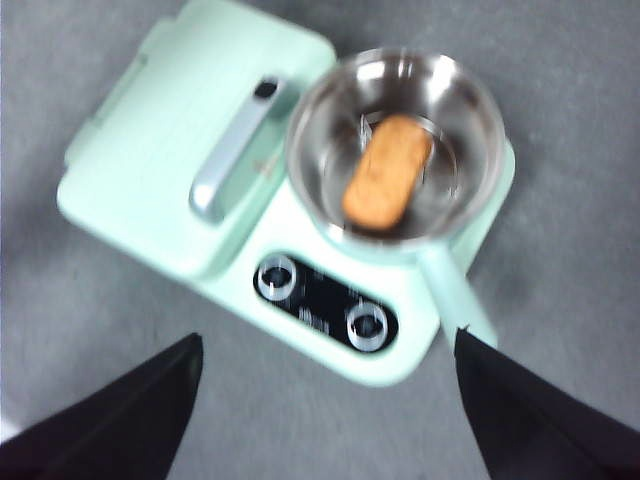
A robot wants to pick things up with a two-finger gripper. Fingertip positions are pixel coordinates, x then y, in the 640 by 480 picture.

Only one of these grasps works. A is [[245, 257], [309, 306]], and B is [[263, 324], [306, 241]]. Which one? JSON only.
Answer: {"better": "A", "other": "blocked"}

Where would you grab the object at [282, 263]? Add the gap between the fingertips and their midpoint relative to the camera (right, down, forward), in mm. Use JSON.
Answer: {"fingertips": [[253, 261], [306, 295]], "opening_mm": 55, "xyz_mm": [-42, 34, 388]}

